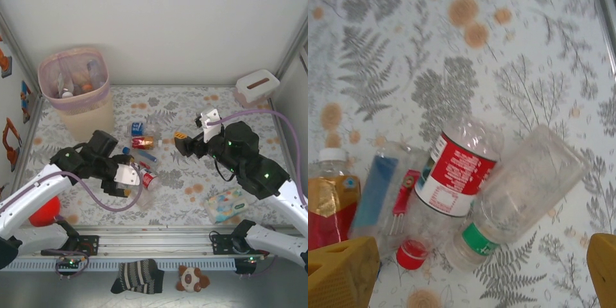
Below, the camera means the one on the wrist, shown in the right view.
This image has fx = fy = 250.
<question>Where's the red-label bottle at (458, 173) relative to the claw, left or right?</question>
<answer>Left</answer>
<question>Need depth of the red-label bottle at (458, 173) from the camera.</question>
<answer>0.228 metres</answer>
